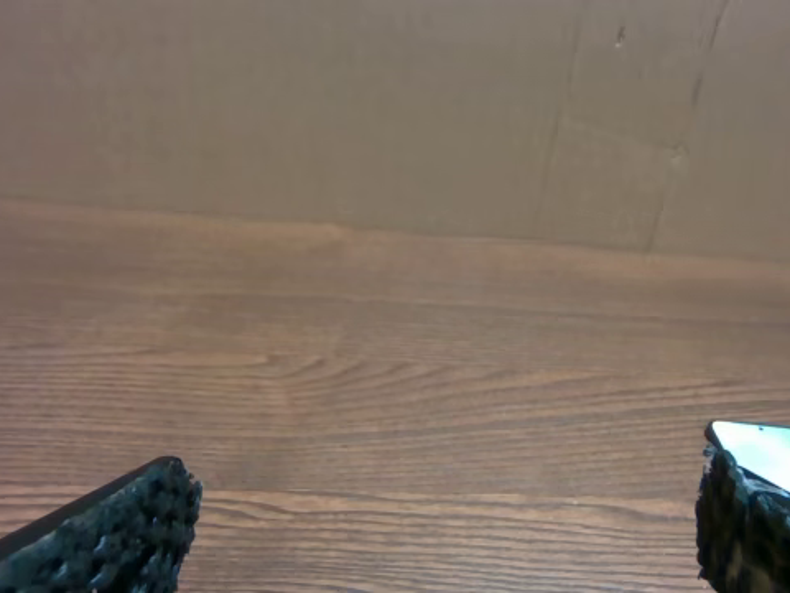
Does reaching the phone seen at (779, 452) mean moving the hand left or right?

Easy: right.

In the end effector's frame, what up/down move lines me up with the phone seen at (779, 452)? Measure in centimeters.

It's 17.7 centimeters down in the gripper's frame.

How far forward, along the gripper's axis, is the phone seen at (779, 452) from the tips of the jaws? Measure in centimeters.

20.3 centimeters from the fingertips.

